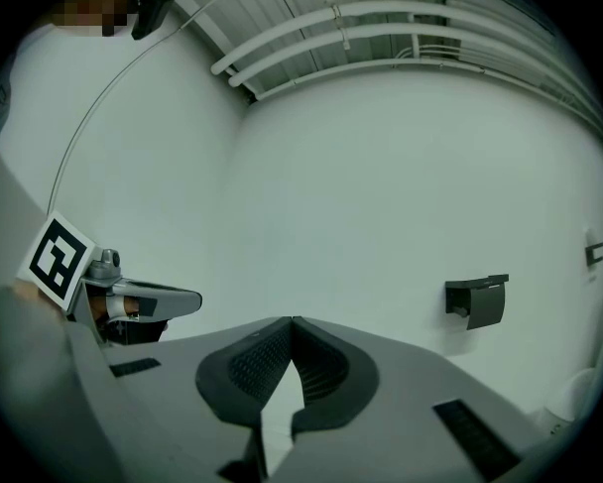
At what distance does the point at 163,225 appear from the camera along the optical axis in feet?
1.798

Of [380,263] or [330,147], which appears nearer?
[380,263]

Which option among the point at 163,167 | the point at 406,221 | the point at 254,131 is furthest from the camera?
the point at 254,131

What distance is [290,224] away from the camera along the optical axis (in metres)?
0.606

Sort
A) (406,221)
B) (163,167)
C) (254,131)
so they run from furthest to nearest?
(254,131)
(163,167)
(406,221)

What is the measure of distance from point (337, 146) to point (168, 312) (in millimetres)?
781

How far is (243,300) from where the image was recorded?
0.602 m

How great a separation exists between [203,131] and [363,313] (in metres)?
1.301

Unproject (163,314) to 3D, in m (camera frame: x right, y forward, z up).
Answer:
(-0.139, 0.107, -0.074)

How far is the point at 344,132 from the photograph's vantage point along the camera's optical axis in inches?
24.56

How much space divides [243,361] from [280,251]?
1.779 feet

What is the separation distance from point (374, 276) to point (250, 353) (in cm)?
46.4

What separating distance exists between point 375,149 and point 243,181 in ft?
2.305

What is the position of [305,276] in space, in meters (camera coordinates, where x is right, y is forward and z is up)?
(0.016, 0.527, -0.124)

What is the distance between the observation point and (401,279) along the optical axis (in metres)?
0.408

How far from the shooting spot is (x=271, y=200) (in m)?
0.678

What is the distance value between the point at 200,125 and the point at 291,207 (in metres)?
0.873

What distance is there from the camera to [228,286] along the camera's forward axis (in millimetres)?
654

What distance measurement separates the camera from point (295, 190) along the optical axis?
64.0 cm

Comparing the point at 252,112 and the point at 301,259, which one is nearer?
the point at 301,259

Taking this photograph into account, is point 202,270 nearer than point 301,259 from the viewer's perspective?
No

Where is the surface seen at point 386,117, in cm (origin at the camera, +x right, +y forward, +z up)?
(42.2, 55.8, 60.8)

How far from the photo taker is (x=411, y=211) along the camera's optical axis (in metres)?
0.440
